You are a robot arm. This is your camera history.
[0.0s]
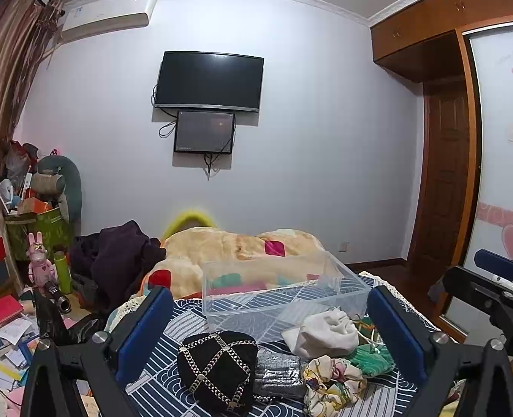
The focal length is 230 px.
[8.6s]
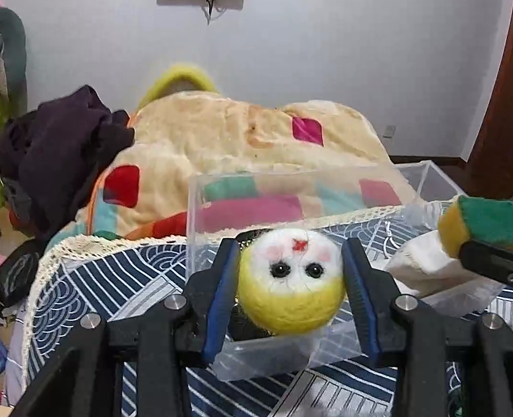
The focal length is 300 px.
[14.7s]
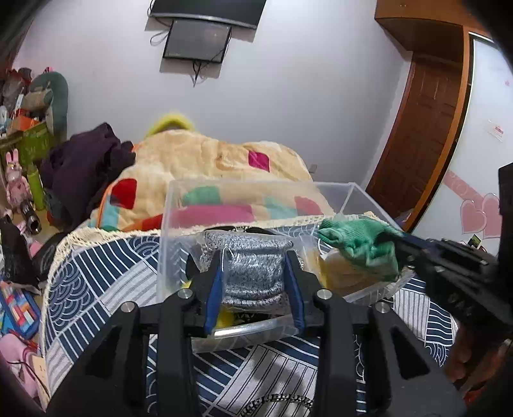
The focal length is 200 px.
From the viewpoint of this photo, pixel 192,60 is 98.5cm away.
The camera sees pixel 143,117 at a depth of 110.9cm.
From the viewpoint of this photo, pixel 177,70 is 99.7cm away.
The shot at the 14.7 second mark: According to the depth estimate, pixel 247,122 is 138.9cm from the camera.
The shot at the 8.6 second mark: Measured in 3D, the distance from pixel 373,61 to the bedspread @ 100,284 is 167.8cm.
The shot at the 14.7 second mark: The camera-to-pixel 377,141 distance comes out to 190.3cm.
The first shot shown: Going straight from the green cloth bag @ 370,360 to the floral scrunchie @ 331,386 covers 5.9cm.
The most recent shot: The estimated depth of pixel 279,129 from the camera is 150.4cm.
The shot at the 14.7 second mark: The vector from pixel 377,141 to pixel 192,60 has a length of 206.7cm.
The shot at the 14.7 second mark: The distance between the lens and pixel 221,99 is 122.4cm.
